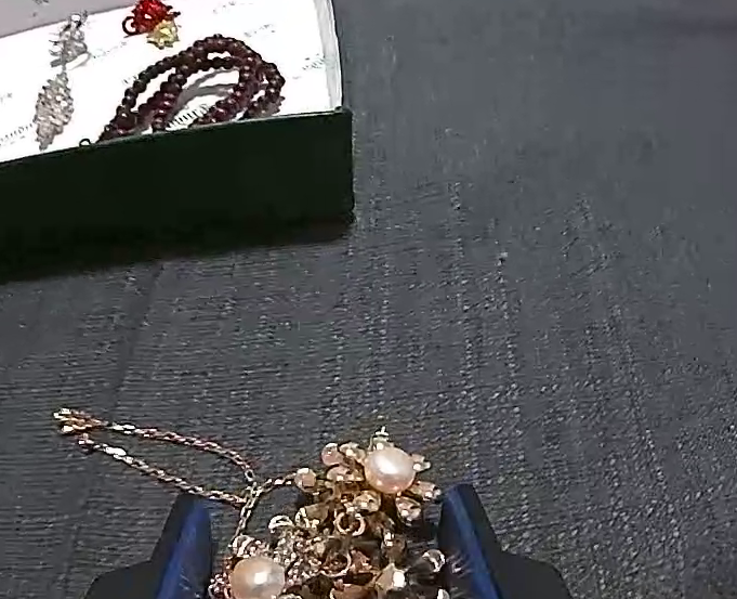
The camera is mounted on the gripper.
Query: Range to the spot at pixel (345, 166)?
Result: Roughly 174 mm
Query: The tray at (15, 260) vs the spot at pixel (345, 424): how much deeper into the scene is the first?
Result: Roughly 40 mm
Query: What's the depth to the spot at pixel (373, 202)?
Result: Roughly 195 mm
Query: Is the camera more than 60 mm away from the spot at pixel (724, 424)?
Result: Yes
